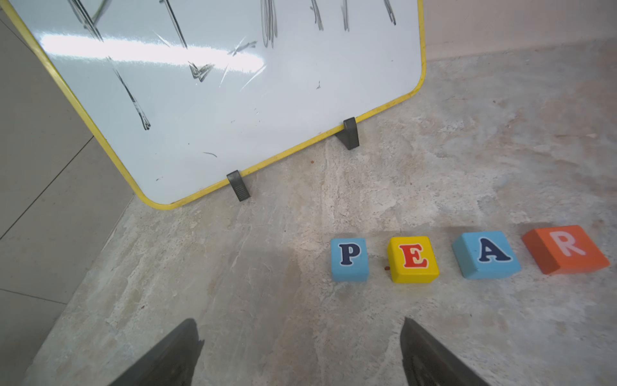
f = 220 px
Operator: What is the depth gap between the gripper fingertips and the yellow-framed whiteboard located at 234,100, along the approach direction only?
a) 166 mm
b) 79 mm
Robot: a
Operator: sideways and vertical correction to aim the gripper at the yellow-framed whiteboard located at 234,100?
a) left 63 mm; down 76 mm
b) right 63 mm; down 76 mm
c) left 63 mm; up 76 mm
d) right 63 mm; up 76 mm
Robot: c
